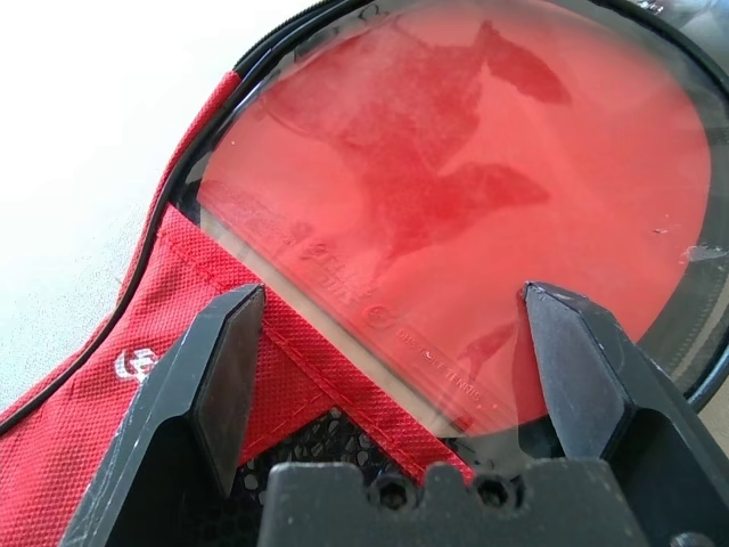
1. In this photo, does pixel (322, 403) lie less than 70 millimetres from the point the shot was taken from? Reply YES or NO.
NO
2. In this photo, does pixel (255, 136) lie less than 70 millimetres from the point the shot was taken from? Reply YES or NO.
NO
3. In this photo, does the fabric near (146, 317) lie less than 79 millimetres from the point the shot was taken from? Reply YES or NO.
NO
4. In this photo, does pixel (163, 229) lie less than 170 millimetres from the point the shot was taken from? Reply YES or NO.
YES
